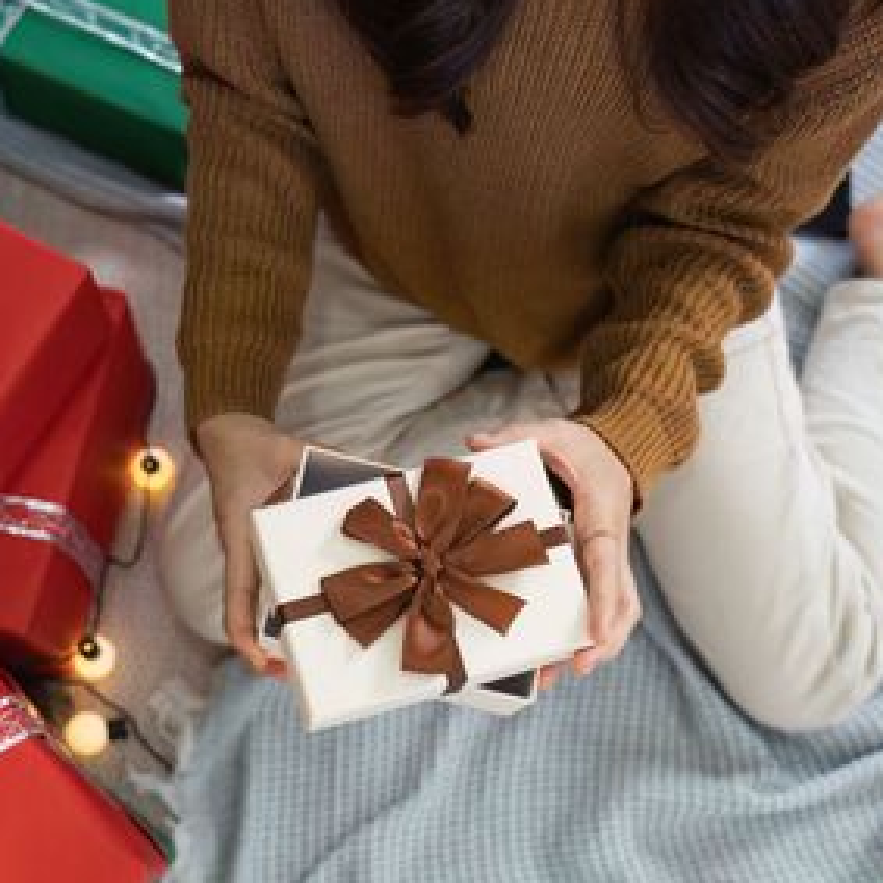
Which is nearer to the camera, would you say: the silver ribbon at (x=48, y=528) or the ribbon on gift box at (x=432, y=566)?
the ribbon on gift box

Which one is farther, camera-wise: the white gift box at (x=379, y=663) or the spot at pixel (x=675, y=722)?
the spot at pixel (x=675, y=722)

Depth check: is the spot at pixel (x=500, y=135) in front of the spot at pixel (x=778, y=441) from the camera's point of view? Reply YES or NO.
YES

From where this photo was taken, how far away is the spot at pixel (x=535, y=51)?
1.21 m

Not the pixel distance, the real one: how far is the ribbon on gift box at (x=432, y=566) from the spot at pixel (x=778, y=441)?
0.55 m

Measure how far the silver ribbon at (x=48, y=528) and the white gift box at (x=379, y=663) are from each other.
0.52 m

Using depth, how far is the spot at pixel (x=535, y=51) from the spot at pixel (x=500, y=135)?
0.08 m

